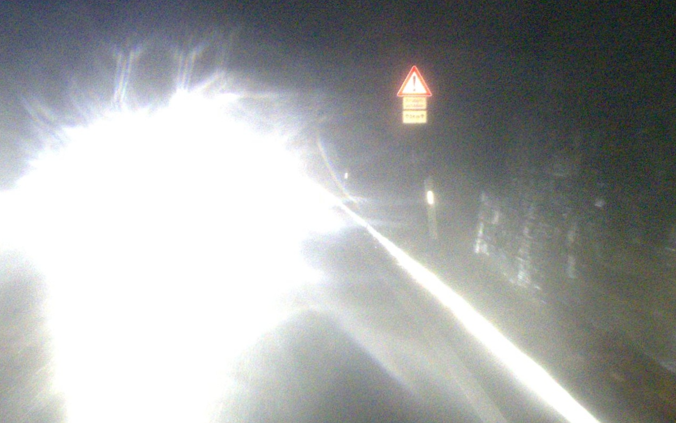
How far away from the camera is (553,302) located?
628 inches

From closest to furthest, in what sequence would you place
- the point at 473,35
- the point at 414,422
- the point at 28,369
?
the point at 414,422
the point at 28,369
the point at 473,35

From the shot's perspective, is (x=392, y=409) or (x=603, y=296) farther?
(x=603, y=296)

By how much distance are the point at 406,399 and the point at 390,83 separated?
33447 mm

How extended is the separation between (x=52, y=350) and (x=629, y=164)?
466 centimetres

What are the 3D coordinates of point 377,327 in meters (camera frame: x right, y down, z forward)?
(0.33, 0.97, 15.52)

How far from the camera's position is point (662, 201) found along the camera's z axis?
12617 mm

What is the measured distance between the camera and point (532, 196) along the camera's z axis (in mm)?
20156

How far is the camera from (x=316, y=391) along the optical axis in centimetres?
1175

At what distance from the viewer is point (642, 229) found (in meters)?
13.1

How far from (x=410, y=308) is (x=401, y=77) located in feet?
91.3

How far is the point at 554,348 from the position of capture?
513 inches

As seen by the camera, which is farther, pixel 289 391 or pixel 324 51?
pixel 324 51

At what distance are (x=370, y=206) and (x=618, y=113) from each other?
2942cm

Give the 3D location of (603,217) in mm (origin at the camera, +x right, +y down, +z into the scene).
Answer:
(2134, 49, 14847)

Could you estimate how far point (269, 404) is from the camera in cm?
1107

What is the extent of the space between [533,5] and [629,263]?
31512 millimetres

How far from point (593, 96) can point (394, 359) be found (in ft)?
13.0

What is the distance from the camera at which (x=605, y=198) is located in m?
14.9

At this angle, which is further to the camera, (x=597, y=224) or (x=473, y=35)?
(x=473, y=35)

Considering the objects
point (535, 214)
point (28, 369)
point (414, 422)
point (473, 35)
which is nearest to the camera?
point (414, 422)

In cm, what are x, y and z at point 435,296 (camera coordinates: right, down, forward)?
(99, 86, 1882)

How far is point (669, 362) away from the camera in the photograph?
11688 millimetres
